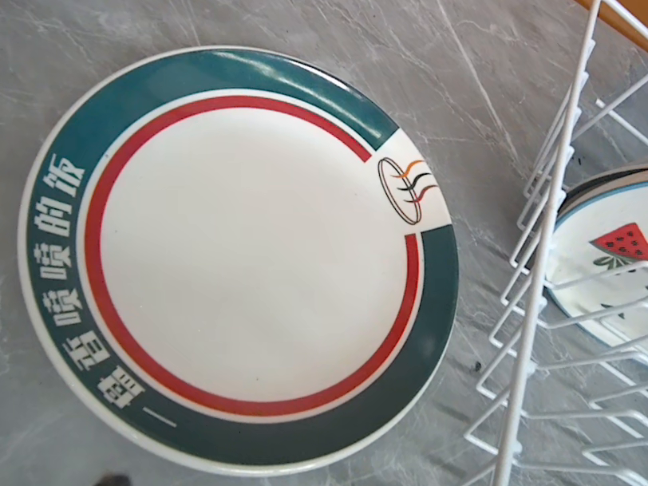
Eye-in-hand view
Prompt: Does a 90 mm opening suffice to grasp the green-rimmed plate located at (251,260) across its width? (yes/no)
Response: no

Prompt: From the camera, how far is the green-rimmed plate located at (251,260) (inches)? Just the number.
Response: 10.5

